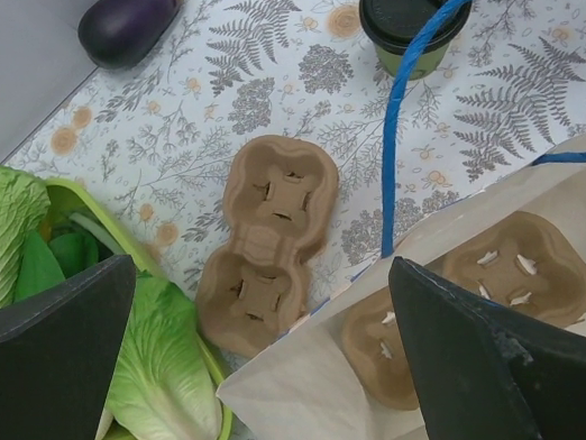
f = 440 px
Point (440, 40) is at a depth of 36 centimetres.
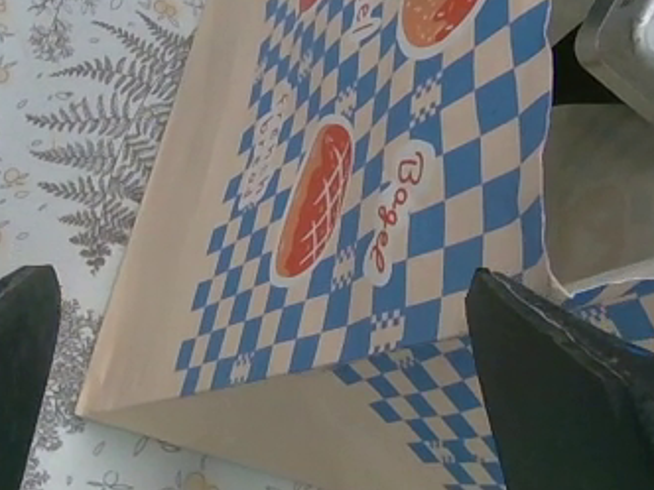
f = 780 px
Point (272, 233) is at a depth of 25 centimetres.
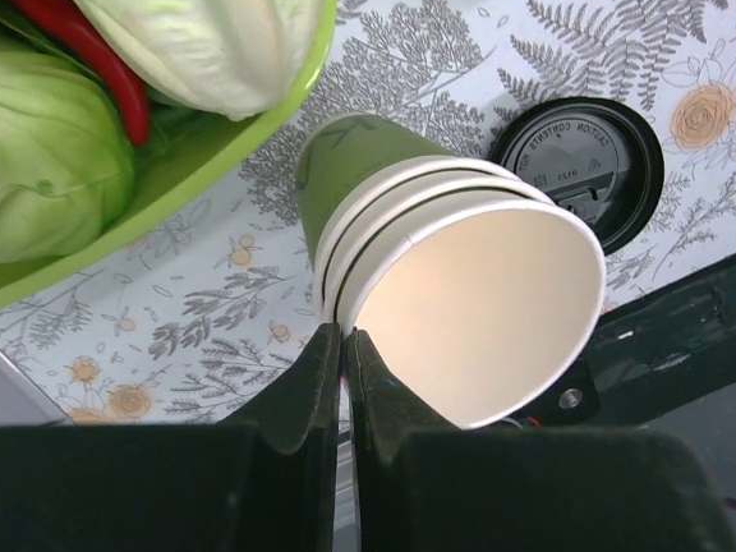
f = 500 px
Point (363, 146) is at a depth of 19 centimetres.
